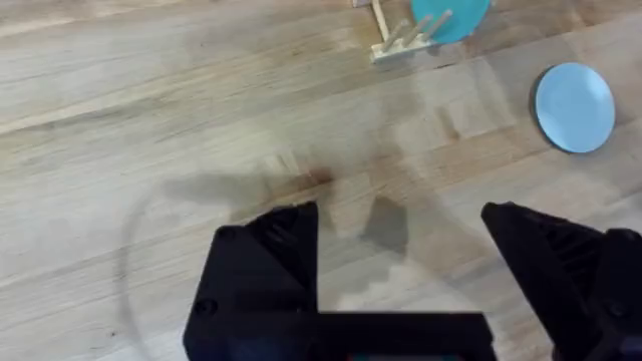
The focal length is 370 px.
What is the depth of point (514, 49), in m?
0.456
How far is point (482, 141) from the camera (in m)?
0.437
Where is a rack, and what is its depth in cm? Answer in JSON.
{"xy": [401, 42], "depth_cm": 41.1}
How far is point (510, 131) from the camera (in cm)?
44.6
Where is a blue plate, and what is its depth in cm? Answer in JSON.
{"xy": [574, 106], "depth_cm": 45.9}
